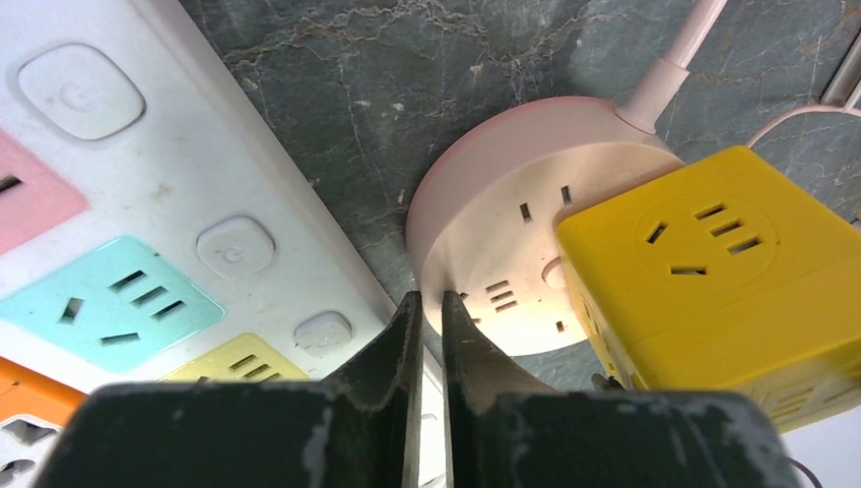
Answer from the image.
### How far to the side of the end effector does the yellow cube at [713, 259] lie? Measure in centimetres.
Right 7.2cm

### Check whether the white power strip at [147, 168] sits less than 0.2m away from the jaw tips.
Yes

